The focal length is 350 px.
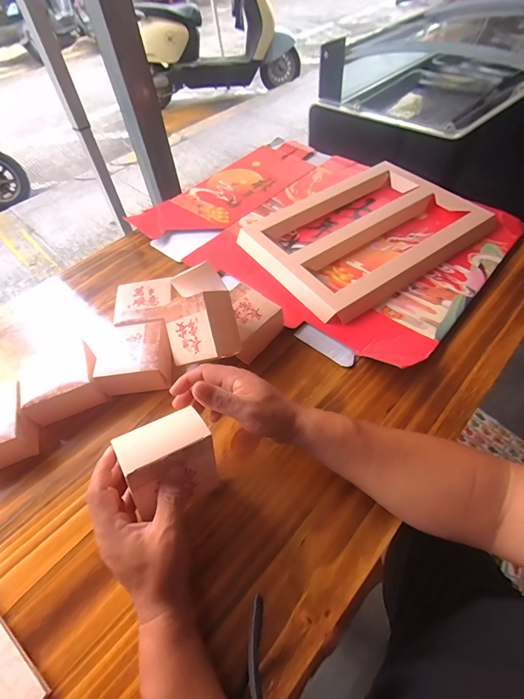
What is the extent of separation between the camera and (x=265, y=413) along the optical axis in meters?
0.344

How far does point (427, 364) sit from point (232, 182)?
0.610 metres

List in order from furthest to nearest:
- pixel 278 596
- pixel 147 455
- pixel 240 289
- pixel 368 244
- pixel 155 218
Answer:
pixel 155 218 > pixel 368 244 > pixel 240 289 > pixel 278 596 > pixel 147 455

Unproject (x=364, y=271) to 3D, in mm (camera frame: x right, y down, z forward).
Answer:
(182, -139, 616)

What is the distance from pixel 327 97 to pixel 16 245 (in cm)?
197.3

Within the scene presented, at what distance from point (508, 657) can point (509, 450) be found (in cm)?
109.0

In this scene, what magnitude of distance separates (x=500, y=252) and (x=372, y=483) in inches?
19.93

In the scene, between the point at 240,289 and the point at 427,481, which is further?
the point at 240,289

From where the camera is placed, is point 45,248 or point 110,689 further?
point 45,248

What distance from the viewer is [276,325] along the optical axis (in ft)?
1.672

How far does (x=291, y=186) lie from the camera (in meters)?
0.795

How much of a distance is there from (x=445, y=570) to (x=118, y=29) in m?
1.280

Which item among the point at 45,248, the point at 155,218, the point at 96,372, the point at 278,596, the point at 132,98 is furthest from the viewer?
the point at 45,248

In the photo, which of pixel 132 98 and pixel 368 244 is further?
pixel 132 98

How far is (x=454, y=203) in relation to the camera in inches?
26.18

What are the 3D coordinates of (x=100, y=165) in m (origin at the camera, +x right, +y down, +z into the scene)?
(-0.519, -0.589, 1.117)

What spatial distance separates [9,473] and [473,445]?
1.288 metres

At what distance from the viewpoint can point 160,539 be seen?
0.984 feet

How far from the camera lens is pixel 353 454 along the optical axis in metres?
0.359

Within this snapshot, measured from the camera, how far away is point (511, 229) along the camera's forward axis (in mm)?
637

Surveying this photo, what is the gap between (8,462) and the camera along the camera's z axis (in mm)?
439

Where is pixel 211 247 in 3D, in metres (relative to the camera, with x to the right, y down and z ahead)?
(-0.098, -0.198, 0.673)

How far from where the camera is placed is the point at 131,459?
31.3 cm
